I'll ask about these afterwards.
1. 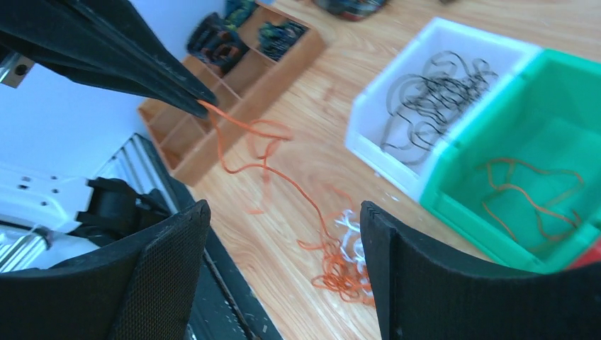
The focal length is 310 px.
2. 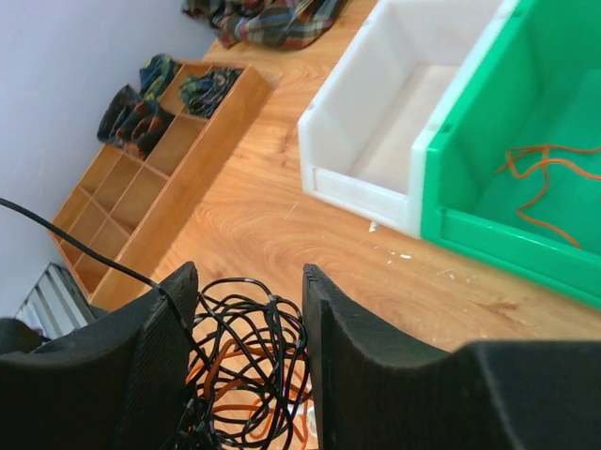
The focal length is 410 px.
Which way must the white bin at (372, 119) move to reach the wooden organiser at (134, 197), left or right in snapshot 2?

left

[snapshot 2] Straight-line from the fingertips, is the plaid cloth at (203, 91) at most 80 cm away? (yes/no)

yes

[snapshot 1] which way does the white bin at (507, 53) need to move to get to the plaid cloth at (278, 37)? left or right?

left

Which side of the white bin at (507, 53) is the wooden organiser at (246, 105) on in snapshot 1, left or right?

left

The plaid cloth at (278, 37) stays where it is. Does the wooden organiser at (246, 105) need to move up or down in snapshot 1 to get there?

up

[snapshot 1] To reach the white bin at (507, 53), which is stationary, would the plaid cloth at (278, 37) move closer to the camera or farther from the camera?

closer

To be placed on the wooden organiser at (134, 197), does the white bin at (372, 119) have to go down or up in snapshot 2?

down

